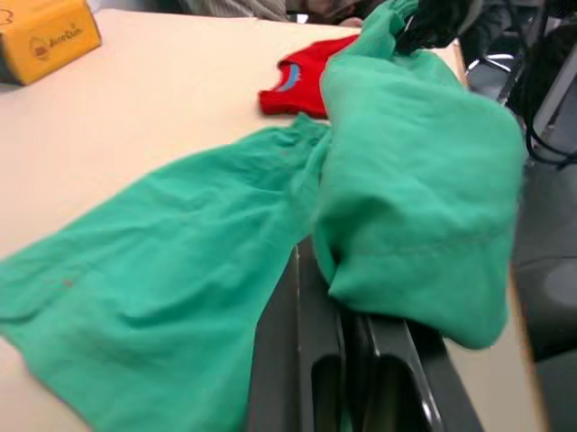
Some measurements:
Prompt: Estimate the camera's range to the point at (111,249). No need to be exact.
Response: 11 inches

Prompt: Q: distance between the point at (111,249) and the point at (335,301)? No need to be exact.
Response: 10 inches

Prompt: Is the point at (335,301) set back farther from the camera than the point at (96,386)? Yes or no?
Response: no

Prompt: Please estimate how far the point at (111,205) lies from the point at (96,386). No need to be exact.
Response: 7 inches

Prompt: Is it the point at (157,246) or the point at (111,205) that's closer to the camera?
Response: the point at (157,246)

Prompt: Please report the distance between the lens and the point at (123,191). No need to be exact.
Response: 13 inches

Prompt: From this vantage point, how far off is the point at (262,217)? No need to be exact.
Response: 12 inches

